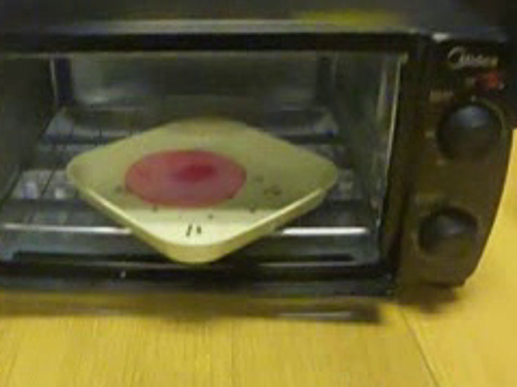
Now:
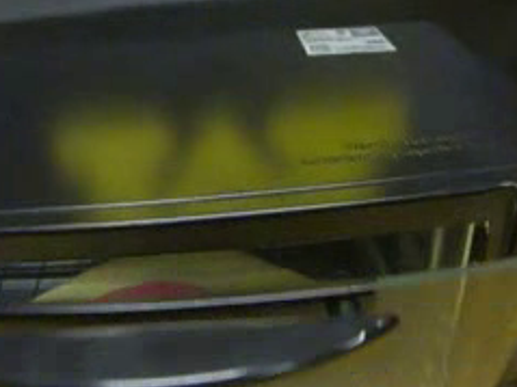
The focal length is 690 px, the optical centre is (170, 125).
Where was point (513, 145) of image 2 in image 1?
[426, 17]
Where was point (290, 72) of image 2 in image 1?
out of view
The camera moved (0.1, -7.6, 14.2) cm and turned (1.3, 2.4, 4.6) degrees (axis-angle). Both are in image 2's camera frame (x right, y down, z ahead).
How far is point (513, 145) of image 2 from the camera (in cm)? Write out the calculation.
Same point in image 1: (426, 17)
Lens distortion: too large to triangulate
Depth by eye ≈ 21.5 cm
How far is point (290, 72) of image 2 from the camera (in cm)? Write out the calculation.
Same point in image 1: out of view, so can't triangulate
Depth by eye ≈ 30.8 cm
